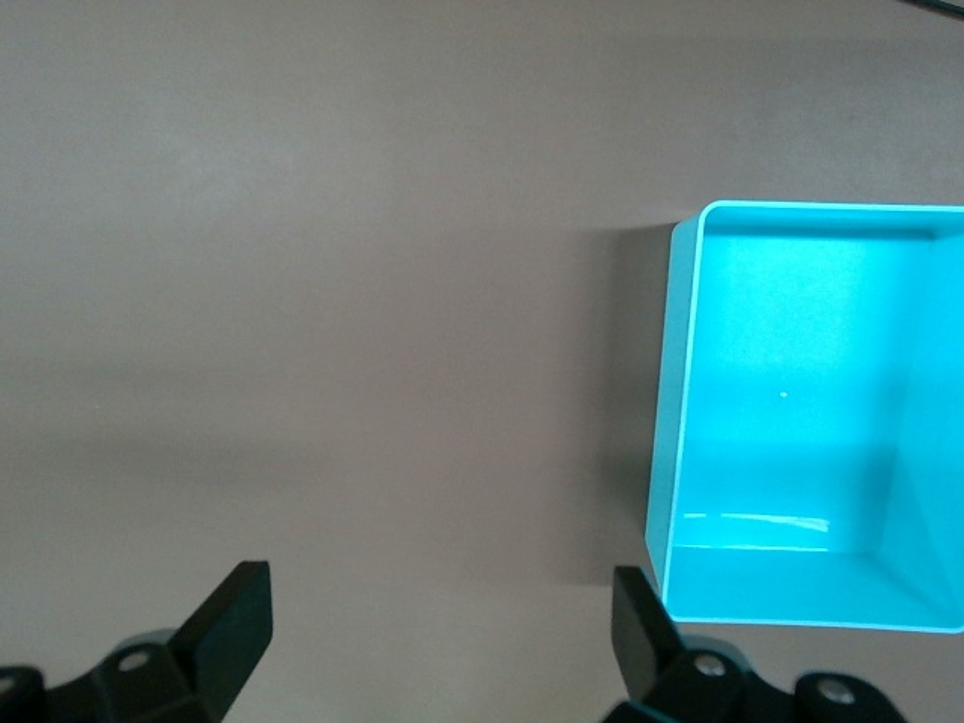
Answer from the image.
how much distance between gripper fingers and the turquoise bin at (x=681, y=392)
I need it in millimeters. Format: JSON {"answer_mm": 295}
